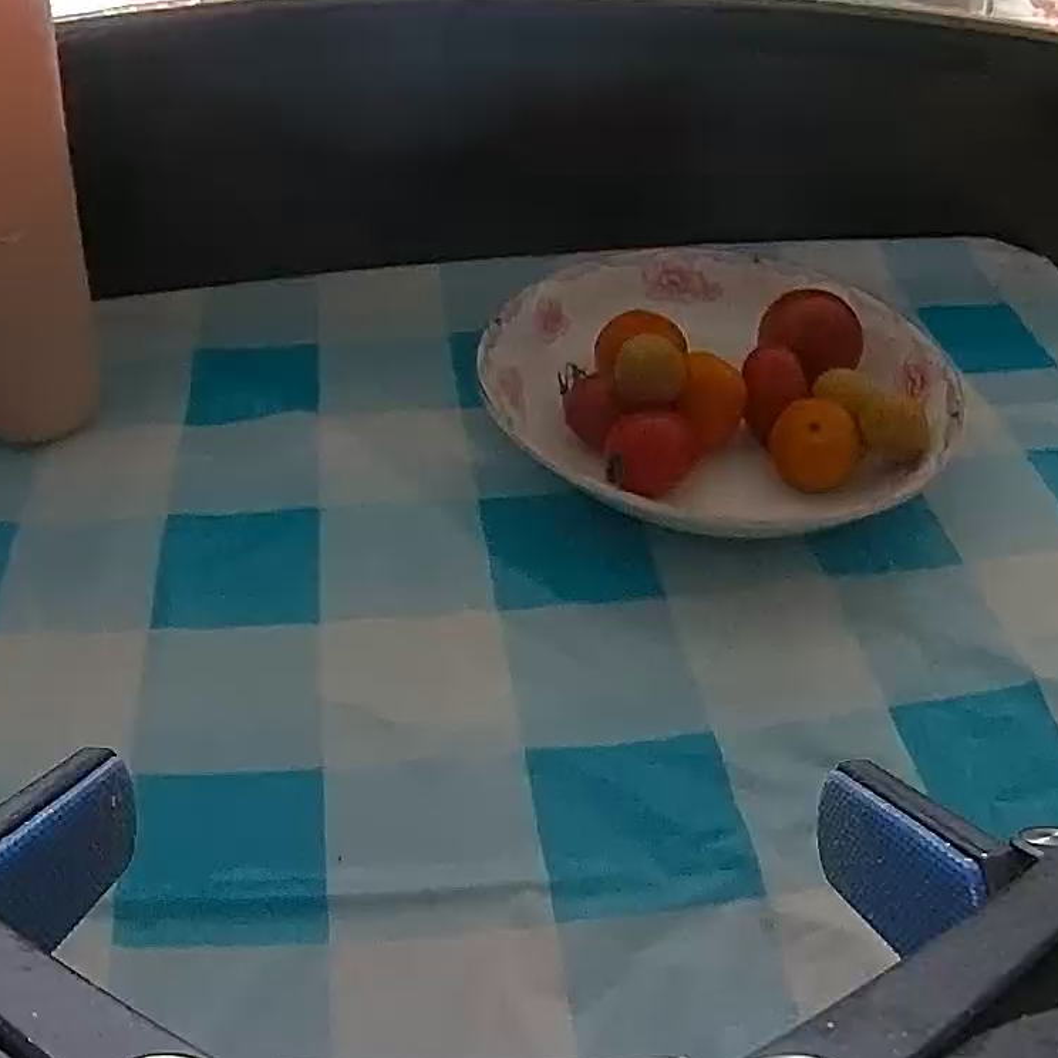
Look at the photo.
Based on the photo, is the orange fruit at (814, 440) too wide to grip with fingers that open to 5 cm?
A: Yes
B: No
B

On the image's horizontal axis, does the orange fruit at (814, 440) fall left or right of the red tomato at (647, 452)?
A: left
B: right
B

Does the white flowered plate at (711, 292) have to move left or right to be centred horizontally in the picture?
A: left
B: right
A

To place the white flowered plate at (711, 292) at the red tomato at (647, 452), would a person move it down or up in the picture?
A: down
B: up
A

